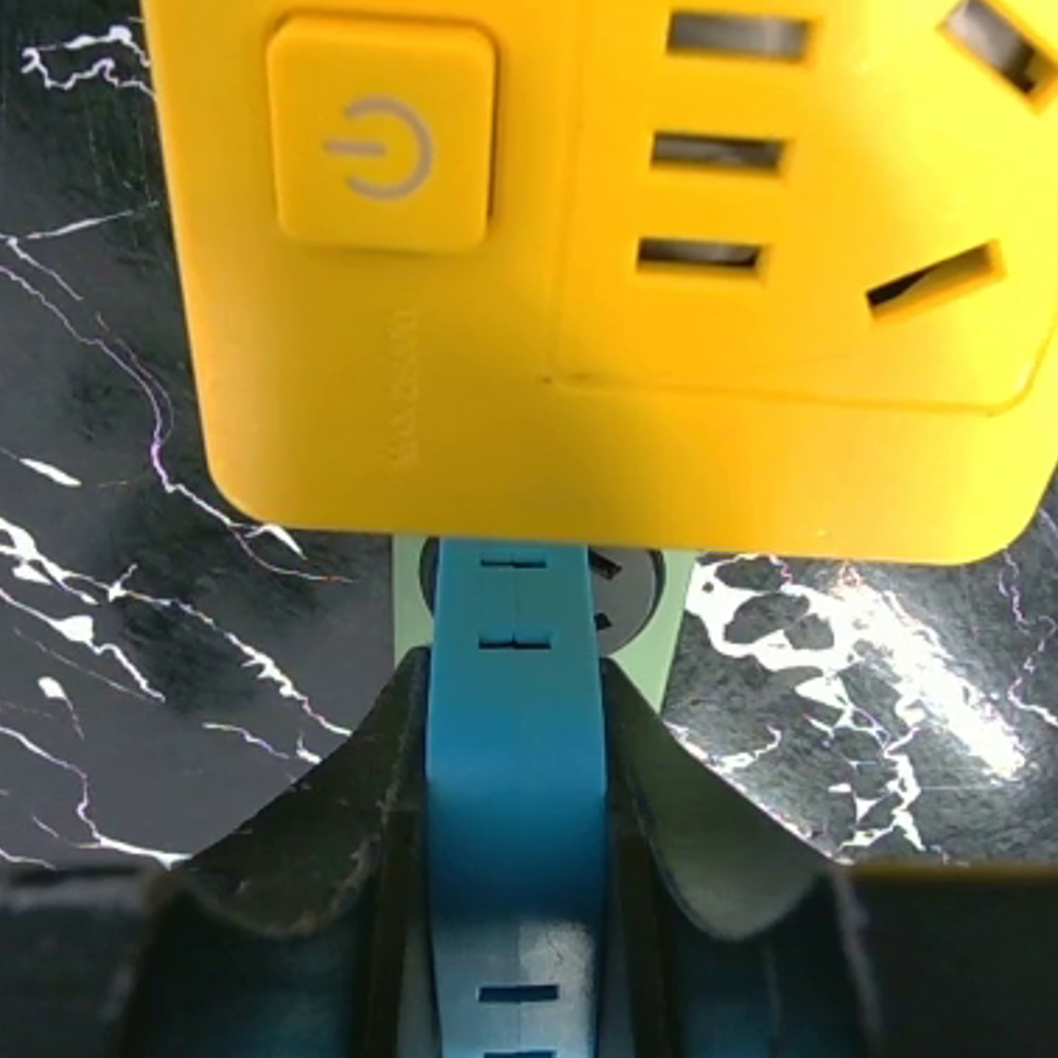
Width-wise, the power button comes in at 1.2 cm.
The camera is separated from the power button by 5.8 cm.
